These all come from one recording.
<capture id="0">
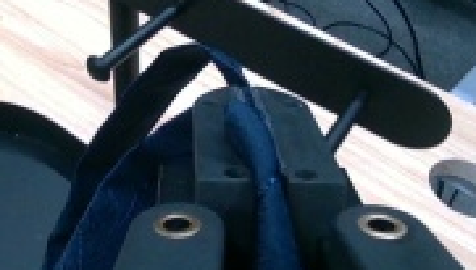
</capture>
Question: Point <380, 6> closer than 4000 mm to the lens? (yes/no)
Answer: yes

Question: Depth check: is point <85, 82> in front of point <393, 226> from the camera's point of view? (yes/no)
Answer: no

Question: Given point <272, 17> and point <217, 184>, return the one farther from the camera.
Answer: point <272, 17>

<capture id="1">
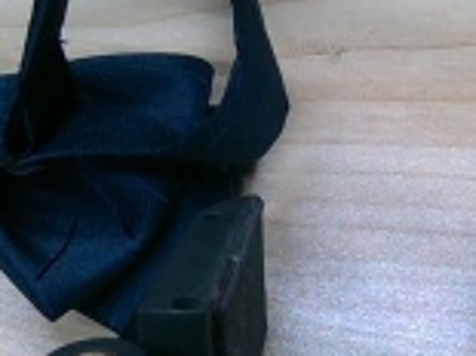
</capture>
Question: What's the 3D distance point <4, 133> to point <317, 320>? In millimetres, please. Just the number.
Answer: 58

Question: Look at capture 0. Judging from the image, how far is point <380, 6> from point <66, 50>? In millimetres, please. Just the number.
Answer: 1365

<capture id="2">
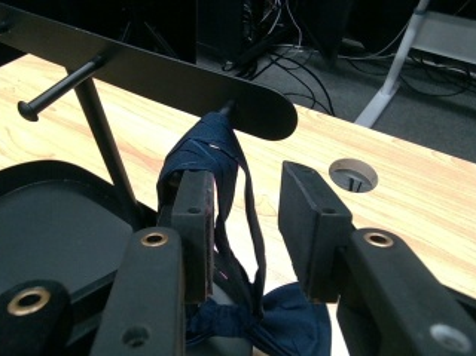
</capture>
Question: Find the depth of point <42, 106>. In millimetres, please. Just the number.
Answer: 121

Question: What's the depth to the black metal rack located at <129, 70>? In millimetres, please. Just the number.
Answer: 137

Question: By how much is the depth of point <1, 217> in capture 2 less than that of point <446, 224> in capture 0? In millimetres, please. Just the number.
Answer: 70

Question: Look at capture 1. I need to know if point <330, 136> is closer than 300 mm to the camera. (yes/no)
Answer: yes

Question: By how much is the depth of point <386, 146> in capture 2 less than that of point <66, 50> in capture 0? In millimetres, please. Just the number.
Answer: 68

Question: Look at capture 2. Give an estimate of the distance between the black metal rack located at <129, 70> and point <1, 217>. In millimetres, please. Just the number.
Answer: 256

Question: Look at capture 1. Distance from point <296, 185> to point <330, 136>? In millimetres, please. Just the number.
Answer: 13

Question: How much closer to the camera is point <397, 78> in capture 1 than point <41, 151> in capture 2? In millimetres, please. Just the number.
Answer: 227

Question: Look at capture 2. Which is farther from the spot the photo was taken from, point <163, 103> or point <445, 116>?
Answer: point <445, 116>

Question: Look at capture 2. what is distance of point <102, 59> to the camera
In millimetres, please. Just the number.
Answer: 140

